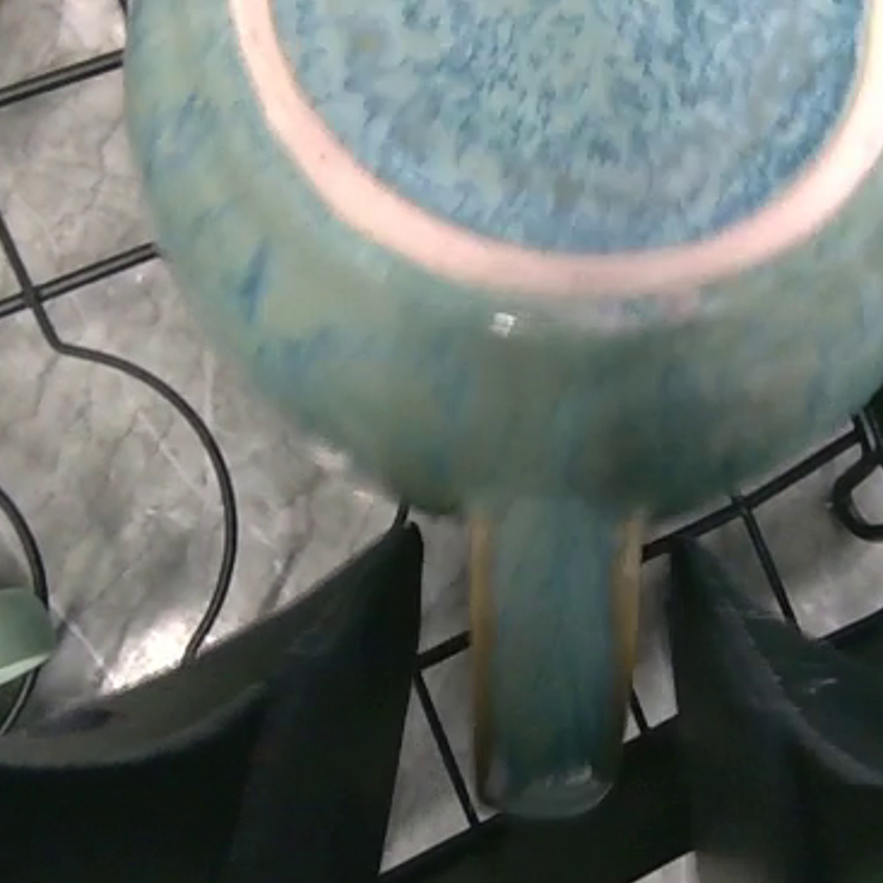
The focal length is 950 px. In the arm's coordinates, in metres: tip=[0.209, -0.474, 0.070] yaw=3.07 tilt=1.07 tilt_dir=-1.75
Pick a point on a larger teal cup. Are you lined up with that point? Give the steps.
Larger teal cup: pixel (561, 152)
Going straight down, the gripper lands at: (543, 555)
Error right in the image ≈ -0.008 m
Error up in the image ≈ 0.037 m
Image right, in the arm's axes = (cos(yaw), sin(yaw)) = (cos(3.07), sin(3.07)) = (-0.997, 0.072)
Image up, in the arm's axes = (-sin(yaw), cos(yaw)) = (-0.072, -0.997)
Move = error right × image right + error up × image up = -0.008 × (-0.997, 0.072) + 0.037 × (-0.072, -0.997) = (0.005, -0.037) m
Target = tip + move = (0.209, -0.474) + (0.005, -0.037) = (0.214, -0.511) m
Distance to move = √(0.005² + (-0.037)²) = 0.037 m
Lined up (within 0.02 m)? 0.037 ≥ 0.02, so no
